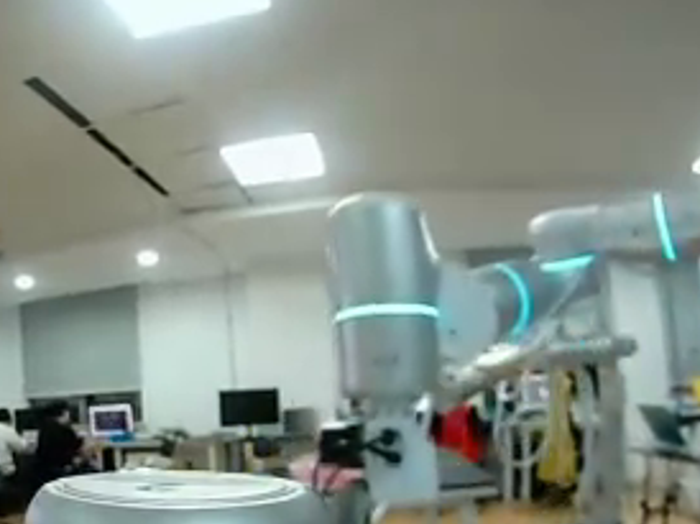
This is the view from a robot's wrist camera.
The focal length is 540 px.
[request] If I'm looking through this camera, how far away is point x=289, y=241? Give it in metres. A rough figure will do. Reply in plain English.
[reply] Measured from the camera, point x=289, y=241 is 4.92 metres away.
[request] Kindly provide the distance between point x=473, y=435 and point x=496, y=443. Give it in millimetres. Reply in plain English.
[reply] The real-world distance between point x=473, y=435 and point x=496, y=443 is approximately 402 millimetres.
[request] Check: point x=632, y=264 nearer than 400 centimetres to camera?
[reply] No
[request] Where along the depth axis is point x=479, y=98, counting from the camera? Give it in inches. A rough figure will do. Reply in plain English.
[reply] Point x=479, y=98 lies at roughly 121 inches from the camera.
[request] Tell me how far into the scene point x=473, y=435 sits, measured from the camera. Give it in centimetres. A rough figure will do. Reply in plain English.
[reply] Point x=473, y=435 is at a depth of 440 centimetres.
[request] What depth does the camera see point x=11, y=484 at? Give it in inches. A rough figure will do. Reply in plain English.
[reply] Seen from the camera, point x=11, y=484 lies at a depth of 154 inches.
